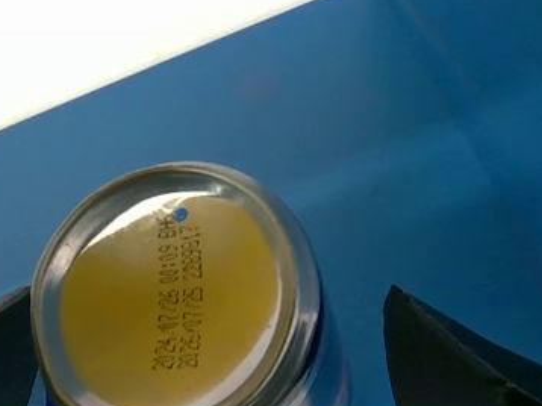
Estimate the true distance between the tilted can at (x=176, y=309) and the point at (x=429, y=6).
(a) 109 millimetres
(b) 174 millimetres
b
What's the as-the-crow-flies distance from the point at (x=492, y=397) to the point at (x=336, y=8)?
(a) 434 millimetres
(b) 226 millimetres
b
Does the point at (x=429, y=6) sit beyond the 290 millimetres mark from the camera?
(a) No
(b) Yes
a
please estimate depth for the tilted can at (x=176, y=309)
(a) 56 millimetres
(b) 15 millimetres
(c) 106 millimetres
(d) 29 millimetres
c
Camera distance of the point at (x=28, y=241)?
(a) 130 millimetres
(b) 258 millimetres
b
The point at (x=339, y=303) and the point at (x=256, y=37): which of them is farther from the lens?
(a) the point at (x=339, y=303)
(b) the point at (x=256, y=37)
b
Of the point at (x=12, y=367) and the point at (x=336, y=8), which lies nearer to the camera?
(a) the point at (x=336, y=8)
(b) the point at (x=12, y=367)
b
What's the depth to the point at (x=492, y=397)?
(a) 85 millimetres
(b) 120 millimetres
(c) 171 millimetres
a
